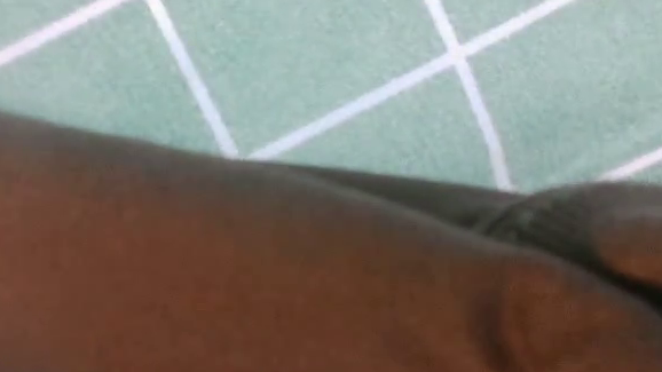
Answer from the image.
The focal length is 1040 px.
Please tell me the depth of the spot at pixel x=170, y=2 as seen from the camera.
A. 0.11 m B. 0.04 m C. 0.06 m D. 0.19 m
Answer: D
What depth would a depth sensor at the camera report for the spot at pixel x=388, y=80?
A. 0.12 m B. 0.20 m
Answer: B
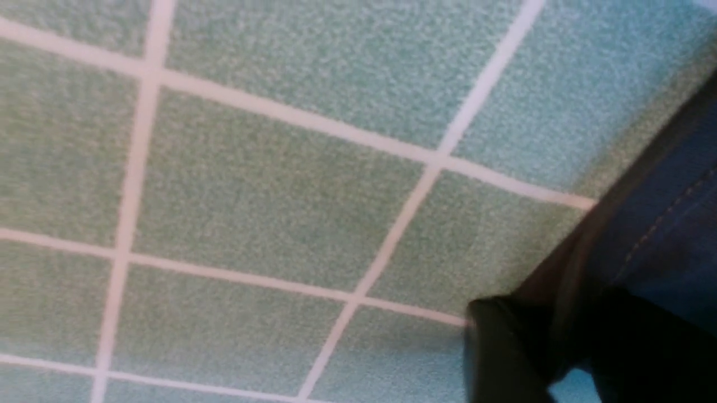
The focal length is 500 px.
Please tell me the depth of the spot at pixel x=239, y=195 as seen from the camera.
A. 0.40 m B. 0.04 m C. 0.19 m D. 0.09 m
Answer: D
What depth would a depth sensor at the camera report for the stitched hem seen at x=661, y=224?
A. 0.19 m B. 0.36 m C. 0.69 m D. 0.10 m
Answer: D
